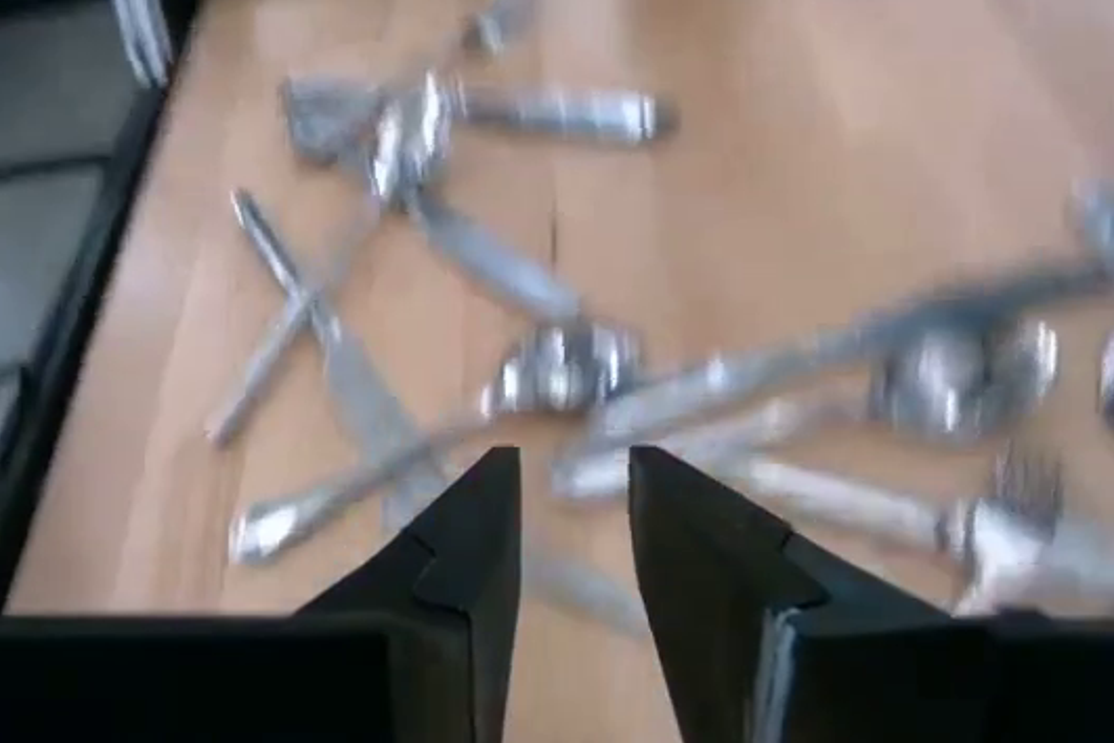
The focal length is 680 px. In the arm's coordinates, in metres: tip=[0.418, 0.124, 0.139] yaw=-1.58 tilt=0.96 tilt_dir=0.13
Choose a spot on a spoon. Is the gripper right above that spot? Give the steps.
Spoon: pixel (571, 364)
Where the gripper would land: (627, 652)
Offset right in the picture ≈ -0.012 m
Offset up in the picture ≈ 0.108 m
Picture right, in the arm's axes = (cos(yaw), sin(yaw)) = (cos(-1.58), sin(-1.58)) = (-0.009, -1.000)
Picture up, in the arm's axes = (-sin(yaw), cos(yaw)) = (1.000, -0.009)
Move = offset right * picture right + offset up * picture up = -0.012 * (-0.009, -1.000) + 0.108 * (1.000, -0.009) = (0.108, 0.011) m
Target = tip + move = (0.418, 0.124) + (0.108, 0.011) = (0.526, 0.135) m
Distance to move = sqrt(0.108^2 + 0.011^2) = 0.109 m
Lined up (within 0.02 m)? 0.109 >= 0.02, so no
